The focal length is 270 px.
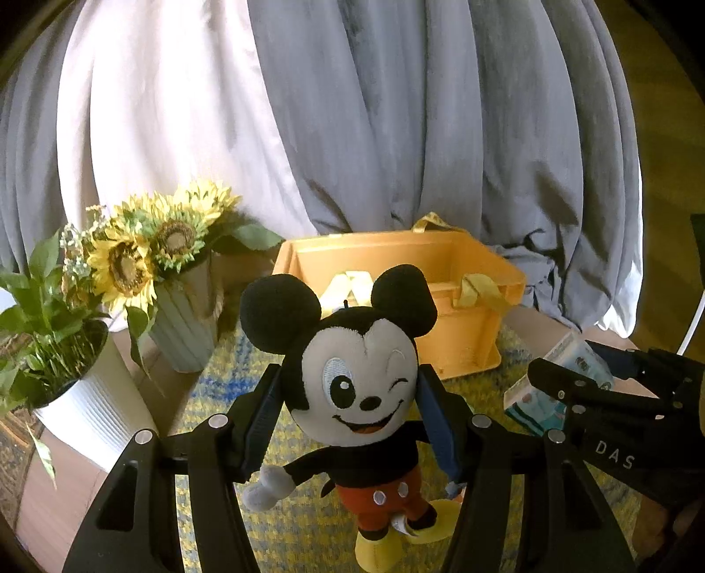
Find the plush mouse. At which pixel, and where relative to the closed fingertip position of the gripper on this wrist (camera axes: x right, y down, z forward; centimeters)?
(357, 397), offset (0.3, 0.1, -3.6)

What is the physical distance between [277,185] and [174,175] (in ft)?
0.619

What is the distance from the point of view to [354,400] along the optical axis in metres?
0.095

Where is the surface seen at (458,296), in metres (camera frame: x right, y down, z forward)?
(0.109, -0.003, 0.255)

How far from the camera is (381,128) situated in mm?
348

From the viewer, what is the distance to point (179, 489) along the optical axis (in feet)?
0.624

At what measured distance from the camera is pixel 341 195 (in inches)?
16.10

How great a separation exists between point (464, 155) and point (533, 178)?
0.468 feet

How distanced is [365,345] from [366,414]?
0.027 metres

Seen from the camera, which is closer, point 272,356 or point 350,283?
point 350,283

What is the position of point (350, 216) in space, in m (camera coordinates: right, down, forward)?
(0.002, -0.137, 0.432)

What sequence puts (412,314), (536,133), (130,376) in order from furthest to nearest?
1. (536,133)
2. (130,376)
3. (412,314)

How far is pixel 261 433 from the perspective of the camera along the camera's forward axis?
7.8cm

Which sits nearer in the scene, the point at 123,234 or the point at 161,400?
the point at 123,234

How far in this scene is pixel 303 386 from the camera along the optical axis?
10.1 centimetres

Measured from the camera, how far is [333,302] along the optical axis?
24.0 cm

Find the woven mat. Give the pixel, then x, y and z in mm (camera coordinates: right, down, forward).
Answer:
(220, 388), at (-173, 120, 323)

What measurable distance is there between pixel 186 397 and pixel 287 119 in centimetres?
45.0

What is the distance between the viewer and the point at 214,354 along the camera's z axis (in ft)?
1.194
